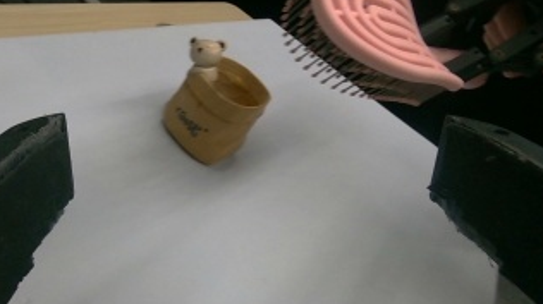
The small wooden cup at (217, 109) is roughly 7.3 centimetres across.
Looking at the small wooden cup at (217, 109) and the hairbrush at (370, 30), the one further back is the small wooden cup.
